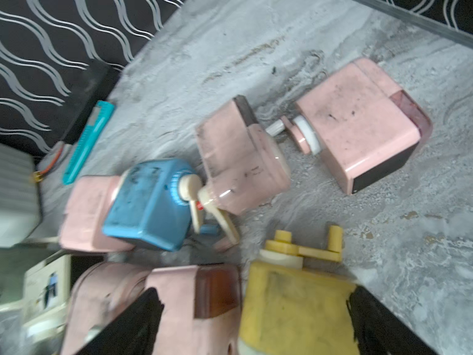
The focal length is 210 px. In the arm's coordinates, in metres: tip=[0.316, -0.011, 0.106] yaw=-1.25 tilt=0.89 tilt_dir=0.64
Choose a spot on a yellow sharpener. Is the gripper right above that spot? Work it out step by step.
Yellow sharpener: pixel (297, 305)
Where the gripper would land: (285, 292)
Offset right in the image ~ 0.007 m
Offset up in the image ~ -0.007 m
Image right, in the arm's axes = (cos(yaw), sin(yaw)) = (cos(-1.25), sin(-1.25)) = (0.315, -0.949)
Image up, in the arm's axes = (-sin(yaw), cos(yaw)) = (0.949, 0.315)
Move = offset right * image right + offset up * image up = 0.007 * (0.315, -0.949) + (-0.007) * (0.949, 0.315) = (-0.004, -0.009) m
New position = tip + move = (0.316, -0.011) + (-0.004, -0.009) = (0.312, -0.020) m
Length of the move = sqrt((-0.004)**2 + (-0.009)**2) = 0.010 m
Lined up (within 0.02 m)? 0.010 < 0.02, so yes
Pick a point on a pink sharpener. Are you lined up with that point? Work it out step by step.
Pink sharpener: pixel (194, 321)
Where the gripper would land: (285, 292)
Offset right in the image ~ -0.065 m
Offset up in the image ~ -0.019 m
Image right, in the arm's axes = (cos(yaw), sin(yaw)) = (cos(-1.25), sin(-1.25)) = (0.315, -0.949)
Image up, in the arm's axes = (-sin(yaw), cos(yaw)) = (0.949, 0.315)
Move = offset right * image right + offset up * image up = -0.065 * (0.315, -0.949) + (-0.019) * (0.949, 0.315) = (-0.039, 0.056) m
New position = tip + move = (0.316, -0.011) + (-0.039, 0.056) = (0.277, 0.045) m
Length of the move = sqrt((-0.039)**2 + 0.056**2) = 0.068 m
Lined up (within 0.02 m)? 0.068 >= 0.02, so no
